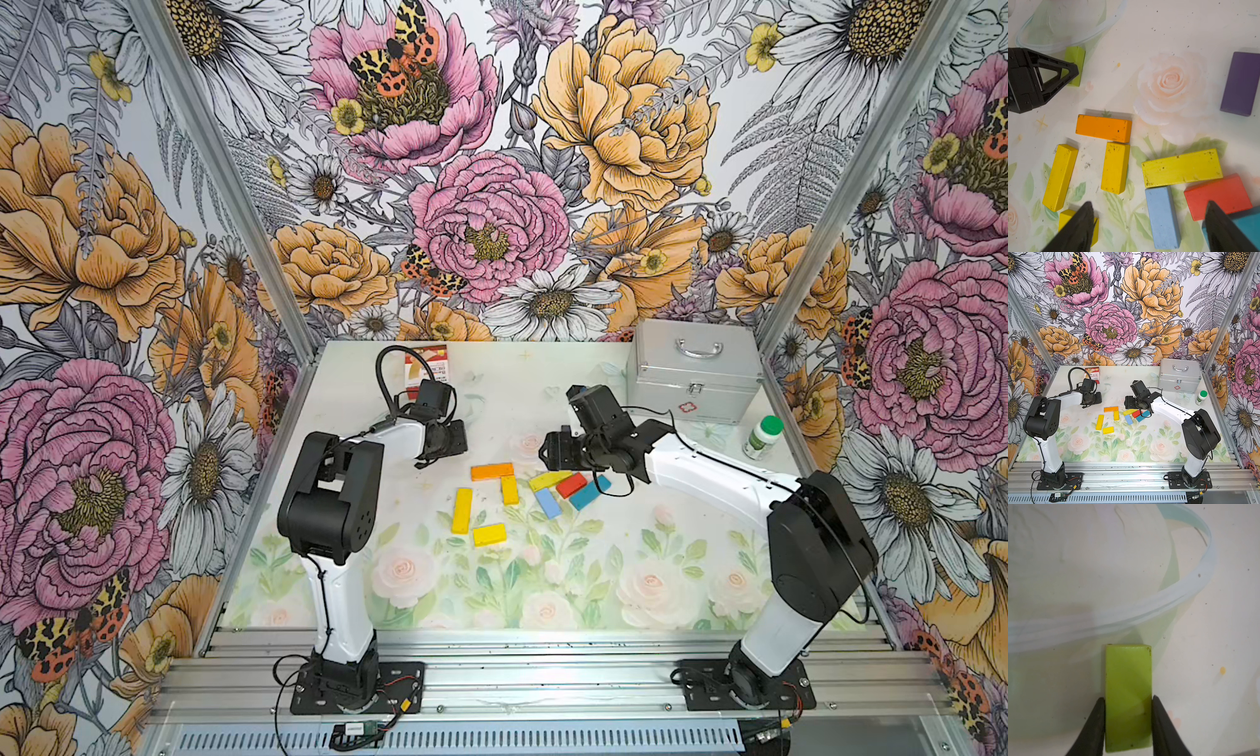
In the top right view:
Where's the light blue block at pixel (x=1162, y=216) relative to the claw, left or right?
right

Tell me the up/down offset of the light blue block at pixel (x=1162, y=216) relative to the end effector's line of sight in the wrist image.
down by 95 millimeters

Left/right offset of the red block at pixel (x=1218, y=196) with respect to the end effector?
right by 70 millimeters

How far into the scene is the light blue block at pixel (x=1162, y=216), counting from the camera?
187 millimeters

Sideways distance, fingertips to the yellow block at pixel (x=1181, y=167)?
right by 35 millimeters

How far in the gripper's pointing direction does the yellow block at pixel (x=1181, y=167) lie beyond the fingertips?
78 millimeters

